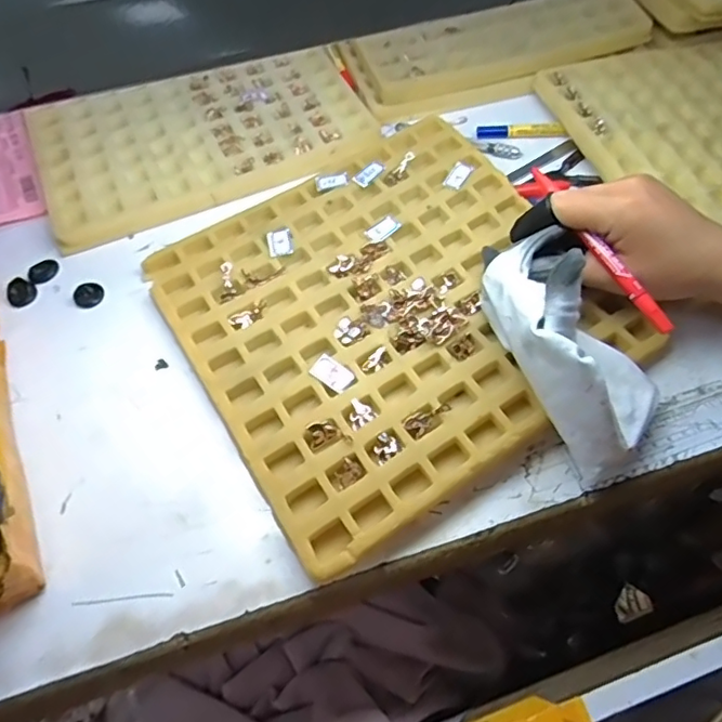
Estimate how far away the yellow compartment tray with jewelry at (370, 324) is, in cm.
39.5
